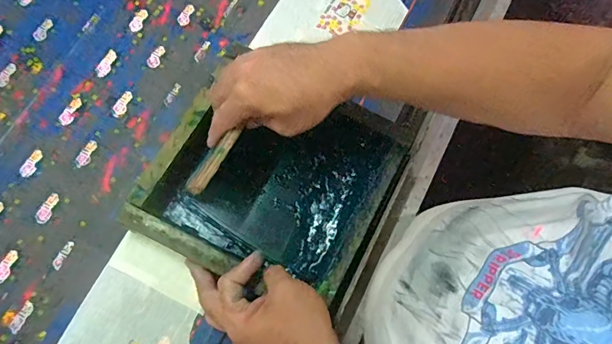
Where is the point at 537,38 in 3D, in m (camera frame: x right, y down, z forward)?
(0.196, -0.114, 0.345)

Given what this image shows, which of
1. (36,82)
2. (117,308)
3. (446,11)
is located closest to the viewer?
(117,308)

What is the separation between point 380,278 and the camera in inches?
17.36

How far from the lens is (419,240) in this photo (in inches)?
16.33

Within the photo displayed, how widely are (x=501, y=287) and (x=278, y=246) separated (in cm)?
25.5

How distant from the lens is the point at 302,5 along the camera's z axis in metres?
0.58

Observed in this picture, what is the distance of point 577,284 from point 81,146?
528 millimetres

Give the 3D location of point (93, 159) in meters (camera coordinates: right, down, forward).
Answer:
(-0.264, -0.015, 0.505)

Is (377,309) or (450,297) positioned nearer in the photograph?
(450,297)

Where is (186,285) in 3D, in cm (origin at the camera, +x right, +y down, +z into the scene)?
(-13.8, 13.2, 47.2)

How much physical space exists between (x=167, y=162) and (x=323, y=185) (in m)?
0.18

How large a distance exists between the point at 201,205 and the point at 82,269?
15.0cm

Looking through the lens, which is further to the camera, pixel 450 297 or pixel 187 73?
pixel 187 73

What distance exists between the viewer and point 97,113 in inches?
20.43

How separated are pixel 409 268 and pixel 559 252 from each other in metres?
0.14

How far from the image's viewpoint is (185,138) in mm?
464

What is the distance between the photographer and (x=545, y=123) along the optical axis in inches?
14.58

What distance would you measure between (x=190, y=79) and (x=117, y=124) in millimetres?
108

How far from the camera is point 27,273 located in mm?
464

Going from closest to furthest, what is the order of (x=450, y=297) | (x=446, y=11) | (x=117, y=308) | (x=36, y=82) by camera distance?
(x=450, y=297) < (x=117, y=308) < (x=36, y=82) < (x=446, y=11)

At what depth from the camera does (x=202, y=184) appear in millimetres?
396

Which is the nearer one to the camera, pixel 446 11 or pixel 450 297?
pixel 450 297

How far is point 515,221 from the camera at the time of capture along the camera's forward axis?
1.160 feet
